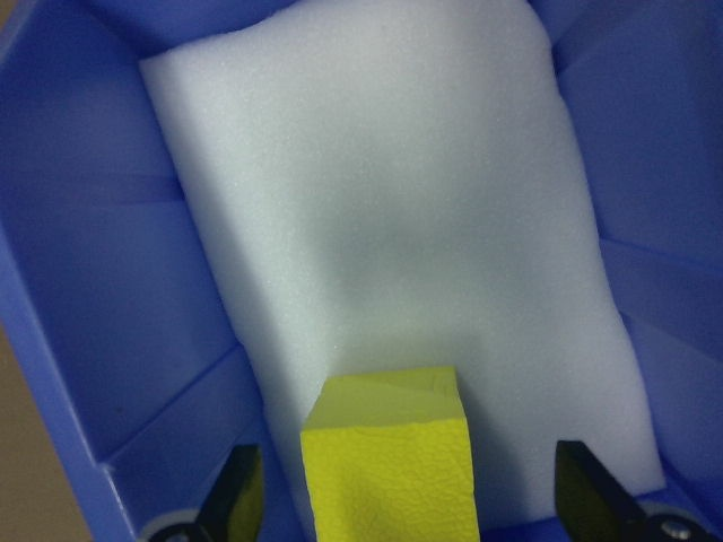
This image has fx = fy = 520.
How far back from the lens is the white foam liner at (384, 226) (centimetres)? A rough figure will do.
23 cm.
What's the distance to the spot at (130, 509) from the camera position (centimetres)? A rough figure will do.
15 cm.
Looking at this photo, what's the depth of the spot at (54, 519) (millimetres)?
278 mm.
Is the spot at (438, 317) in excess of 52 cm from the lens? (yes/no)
No.
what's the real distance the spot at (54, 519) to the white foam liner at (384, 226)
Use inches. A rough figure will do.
9 in.
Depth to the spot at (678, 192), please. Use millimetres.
156 mm.
